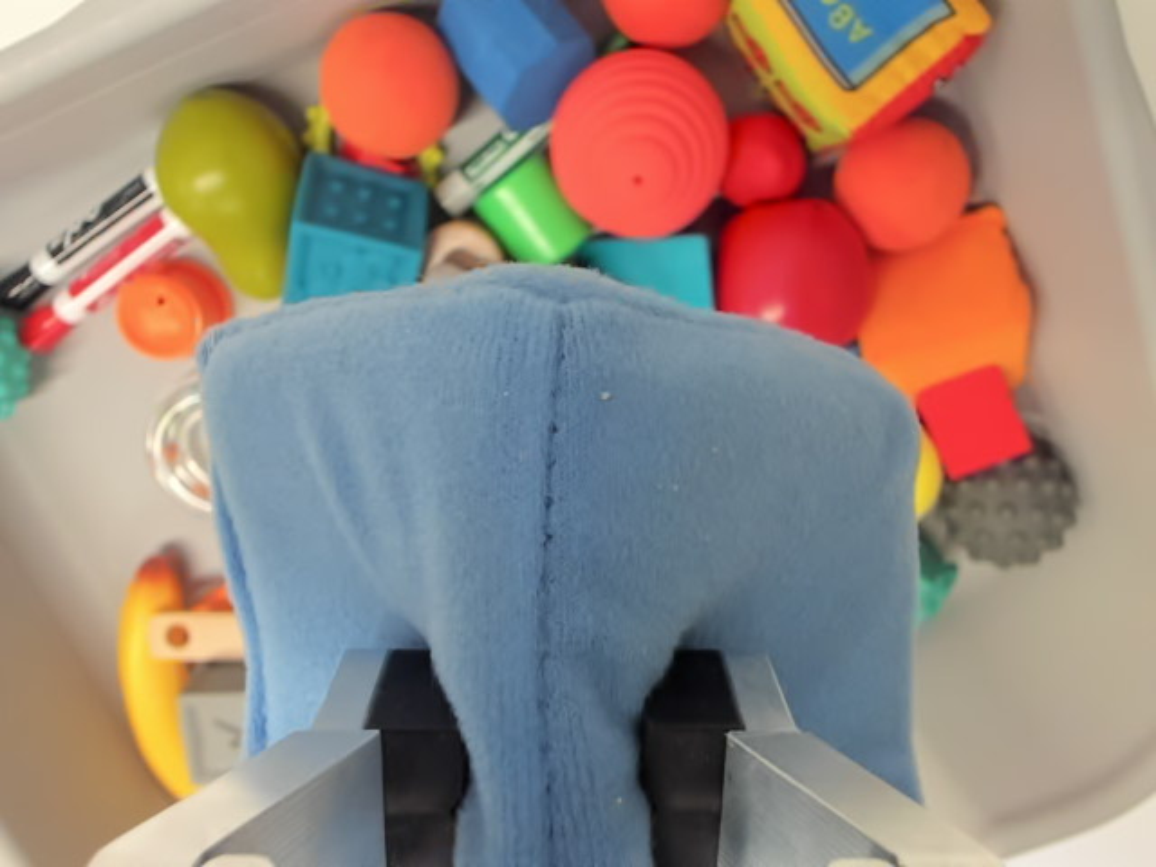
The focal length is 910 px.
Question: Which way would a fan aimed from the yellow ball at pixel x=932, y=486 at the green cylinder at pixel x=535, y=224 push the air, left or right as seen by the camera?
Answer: Left

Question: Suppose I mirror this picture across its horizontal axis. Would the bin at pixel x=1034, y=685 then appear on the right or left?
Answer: Right

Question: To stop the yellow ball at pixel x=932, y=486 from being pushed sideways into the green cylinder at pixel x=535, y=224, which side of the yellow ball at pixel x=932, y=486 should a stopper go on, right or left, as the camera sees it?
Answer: Left

